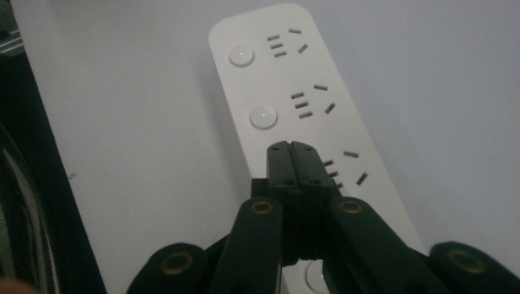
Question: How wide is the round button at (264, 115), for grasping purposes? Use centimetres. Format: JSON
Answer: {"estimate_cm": 1.4}

